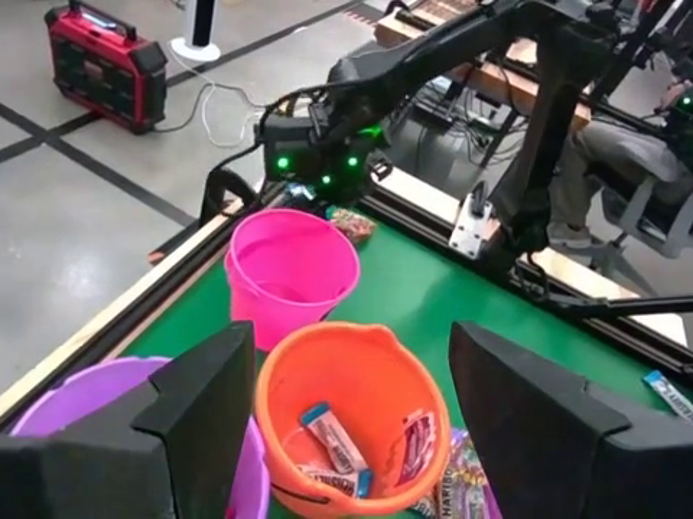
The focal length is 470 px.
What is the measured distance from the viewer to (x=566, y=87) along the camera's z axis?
21.51 inches

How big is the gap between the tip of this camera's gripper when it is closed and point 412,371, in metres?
0.344

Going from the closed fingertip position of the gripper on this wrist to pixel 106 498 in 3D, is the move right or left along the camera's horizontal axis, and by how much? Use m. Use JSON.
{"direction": "left", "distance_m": 0.026}

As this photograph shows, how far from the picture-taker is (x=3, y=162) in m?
1.765

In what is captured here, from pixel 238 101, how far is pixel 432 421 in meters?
2.576

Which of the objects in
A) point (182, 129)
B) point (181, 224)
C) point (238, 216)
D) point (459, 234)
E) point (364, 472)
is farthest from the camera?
point (182, 129)

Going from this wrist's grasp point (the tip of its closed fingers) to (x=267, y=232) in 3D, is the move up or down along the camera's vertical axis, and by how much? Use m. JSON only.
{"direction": "up", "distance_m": 0.053}

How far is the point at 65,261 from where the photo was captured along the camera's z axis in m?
1.545

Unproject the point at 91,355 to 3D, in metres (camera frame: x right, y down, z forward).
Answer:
(-0.267, 0.101, 0.470)

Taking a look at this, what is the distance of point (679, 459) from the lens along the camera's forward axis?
0.051 meters

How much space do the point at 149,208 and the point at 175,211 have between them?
0.102 metres

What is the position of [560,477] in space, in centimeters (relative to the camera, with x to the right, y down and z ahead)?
(3.1, 3.2, 6.9)

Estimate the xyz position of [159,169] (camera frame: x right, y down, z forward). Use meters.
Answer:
(-0.835, -0.403, 2.034)

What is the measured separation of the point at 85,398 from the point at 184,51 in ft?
9.881

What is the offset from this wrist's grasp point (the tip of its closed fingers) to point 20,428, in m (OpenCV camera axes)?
(-0.223, 0.095, 0.189)

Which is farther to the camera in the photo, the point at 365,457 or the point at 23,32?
the point at 23,32

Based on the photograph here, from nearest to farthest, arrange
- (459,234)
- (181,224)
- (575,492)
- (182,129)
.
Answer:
(575,492)
(459,234)
(181,224)
(182,129)

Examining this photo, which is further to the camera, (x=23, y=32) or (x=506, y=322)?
(x=23, y=32)

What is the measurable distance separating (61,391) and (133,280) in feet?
4.493

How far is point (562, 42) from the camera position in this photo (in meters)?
0.503

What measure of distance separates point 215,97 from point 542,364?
2.816 m

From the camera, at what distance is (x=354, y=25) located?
413.1cm

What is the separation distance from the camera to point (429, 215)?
2.731ft

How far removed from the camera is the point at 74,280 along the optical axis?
1.504m

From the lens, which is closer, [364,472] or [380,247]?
[364,472]

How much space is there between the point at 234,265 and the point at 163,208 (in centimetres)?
154.8

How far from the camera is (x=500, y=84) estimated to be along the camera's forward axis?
1589 mm
